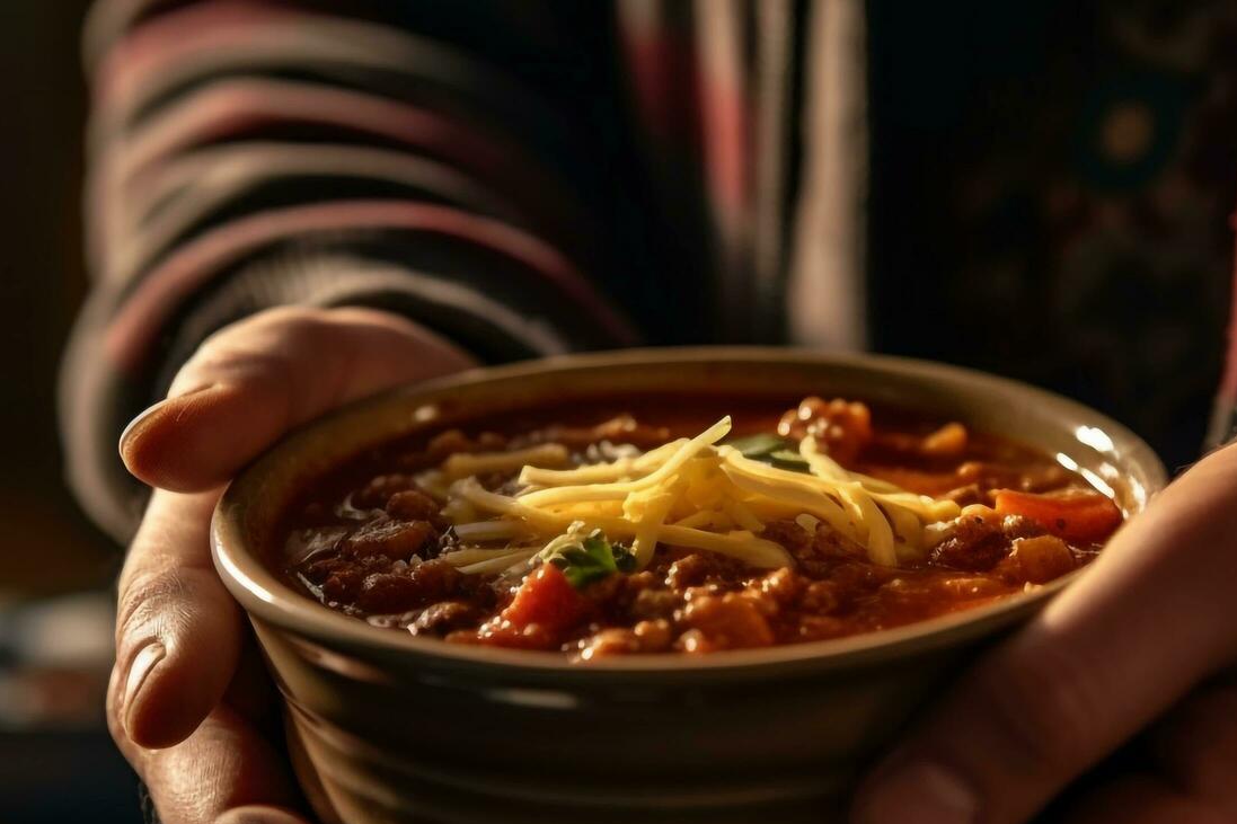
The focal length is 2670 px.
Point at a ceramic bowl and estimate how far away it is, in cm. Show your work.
Location: (615, 744)
Opposite edges: (315, 807), (1159, 484)
Span in pixels = √((1159 − 315)² + (807 − 484)²) = 904 px
Physical span ≈ 13.5 cm
Distance from the camera = focal length × physical span / span in pixels = 2670 × 13.5 / 904 = 39.9 cm
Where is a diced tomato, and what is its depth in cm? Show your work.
Location: (1065, 513)
Opposite edges: (991, 499), (1120, 521)
Span in pixels = √((1120 − 991)² + (521 − 499)²) = 131 px
Physical span ≈ 2.2 cm
Distance from the camera = focal length × physical span / span in pixels = 2670 × 2.2 / 131 = 44.8 cm
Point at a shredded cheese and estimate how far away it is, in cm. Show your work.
Location: (672, 505)
Opposite edges: (424, 481), (960, 510)
Span in pixels = √((960 − 424)² + (510 − 481)²) = 537 px
Physical span ≈ 9.1 cm
Distance from the camera = focal length × physical span / span in pixels = 2670 × 9.1 / 537 = 45.2 cm
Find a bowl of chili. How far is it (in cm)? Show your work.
Location: (646, 631)
Opposite edges: (291, 742), (1159, 466)
Span in pixels = √((1159 − 291)² + (742 − 466)²) = 911 px
Physical span ≈ 14.5 cm
Distance from the camera = focal length × physical span / span in pixels = 2670 × 14.5 / 911 = 42.5 cm
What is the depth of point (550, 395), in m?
0.515
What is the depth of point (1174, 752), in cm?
41.5
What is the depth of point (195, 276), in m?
0.600
